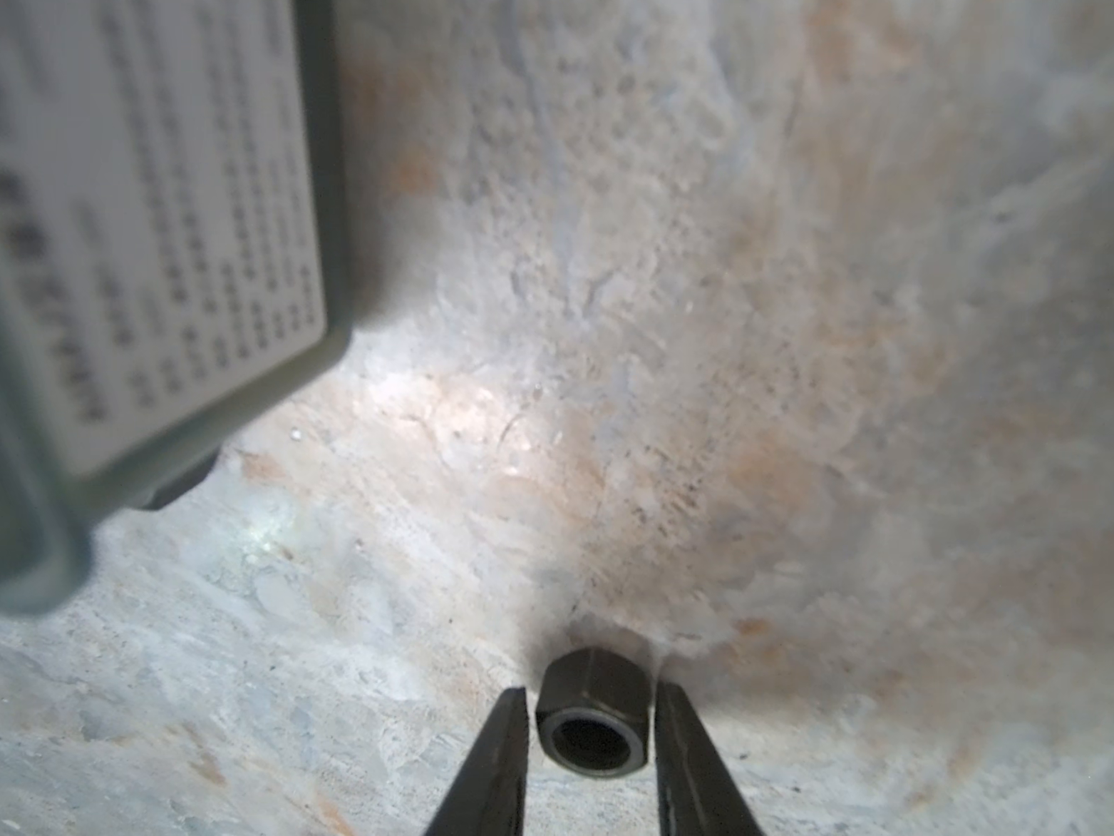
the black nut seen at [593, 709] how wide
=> 0.8 inches
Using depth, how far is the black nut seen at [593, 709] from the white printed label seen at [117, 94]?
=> 3.6 inches
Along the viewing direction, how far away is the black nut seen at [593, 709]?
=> 3.3 inches
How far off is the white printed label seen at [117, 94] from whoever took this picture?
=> 1.4 inches
